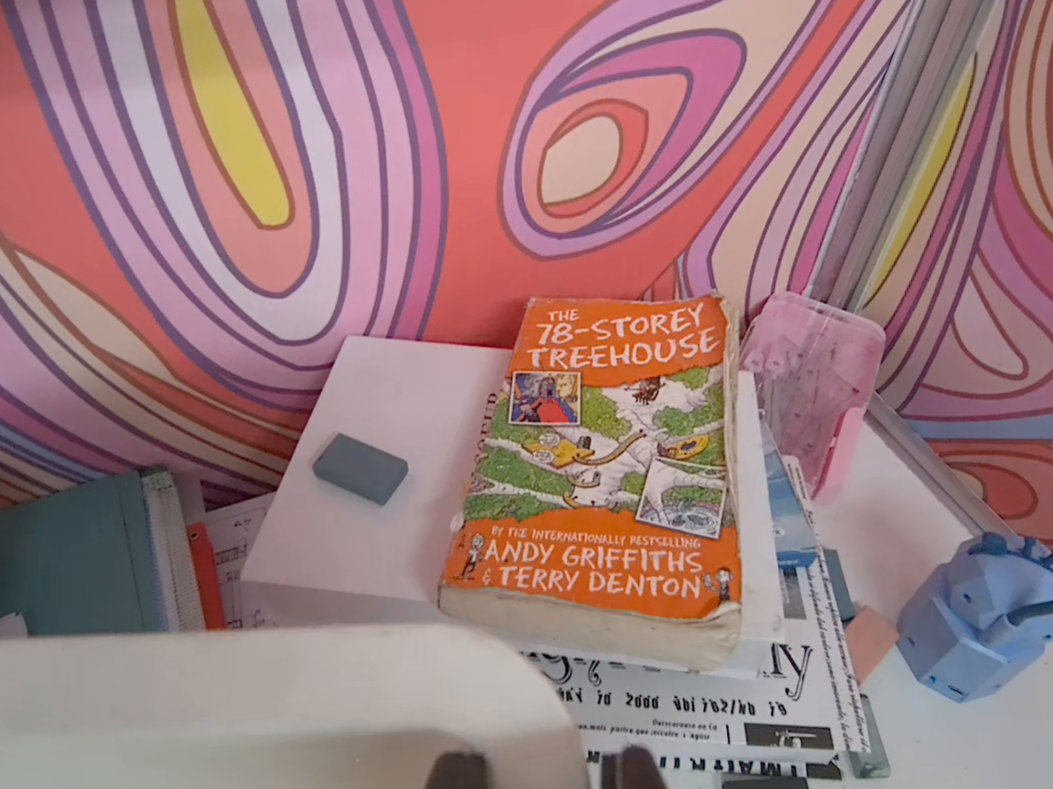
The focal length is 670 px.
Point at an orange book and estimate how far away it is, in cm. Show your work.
Position in the image: (597, 545)
Endpoints: (477, 446), (734, 486)
Apparent size = sqrt((734 - 477)**2 + (486 - 446)**2) = 260 px
Physical size ~ 12.8 cm
Distance = focal length * physical size / apparent size = 670 * 12.8 / 260 = 33.0 cm
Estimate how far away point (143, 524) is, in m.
0.413
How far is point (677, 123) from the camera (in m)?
0.443
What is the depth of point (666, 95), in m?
0.427
